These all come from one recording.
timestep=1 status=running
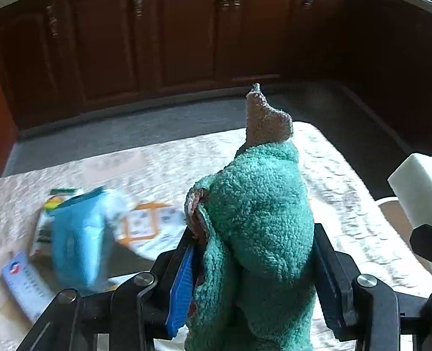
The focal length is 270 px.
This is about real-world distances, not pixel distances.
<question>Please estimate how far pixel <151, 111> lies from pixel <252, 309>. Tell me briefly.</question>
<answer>Best guess: 1.398 m.</answer>
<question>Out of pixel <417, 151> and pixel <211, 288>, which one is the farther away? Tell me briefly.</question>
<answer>Pixel <417, 151> is farther.</answer>
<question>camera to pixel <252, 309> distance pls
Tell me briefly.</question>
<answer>0.091 m.</answer>
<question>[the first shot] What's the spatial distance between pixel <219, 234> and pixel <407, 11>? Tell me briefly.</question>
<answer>roughly 1.478 m</answer>
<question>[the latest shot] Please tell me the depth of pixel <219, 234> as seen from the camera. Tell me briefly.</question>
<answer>0.098 m or so.</answer>
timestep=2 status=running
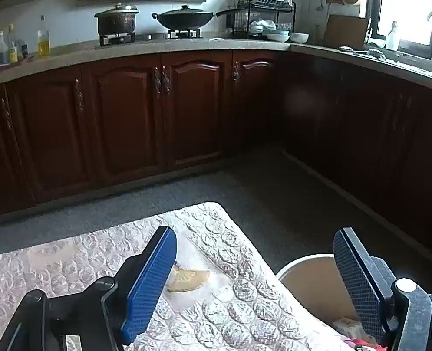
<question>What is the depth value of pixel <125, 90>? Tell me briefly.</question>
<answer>Maybe 1.226 m.</answer>
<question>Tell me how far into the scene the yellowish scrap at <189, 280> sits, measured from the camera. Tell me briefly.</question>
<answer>It's 0.387 m away.</answer>
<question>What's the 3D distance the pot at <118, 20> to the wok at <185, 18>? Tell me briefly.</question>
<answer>About 0.388 m.</answer>
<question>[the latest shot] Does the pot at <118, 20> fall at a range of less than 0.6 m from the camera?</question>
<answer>nope</answer>
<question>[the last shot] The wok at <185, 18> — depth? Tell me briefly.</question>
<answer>It's about 1.335 m away.</answer>
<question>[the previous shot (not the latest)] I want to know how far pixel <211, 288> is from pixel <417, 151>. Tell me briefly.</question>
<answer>They're about 1.497 m apart.</answer>
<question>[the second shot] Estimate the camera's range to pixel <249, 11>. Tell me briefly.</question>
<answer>The depth is 1.627 m.</answer>
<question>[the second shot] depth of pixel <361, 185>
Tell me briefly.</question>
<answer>Maybe 1.292 m.</answer>
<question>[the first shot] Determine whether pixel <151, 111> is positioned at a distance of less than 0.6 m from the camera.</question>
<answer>nope</answer>
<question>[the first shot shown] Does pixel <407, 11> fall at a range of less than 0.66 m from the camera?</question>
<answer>nope</answer>
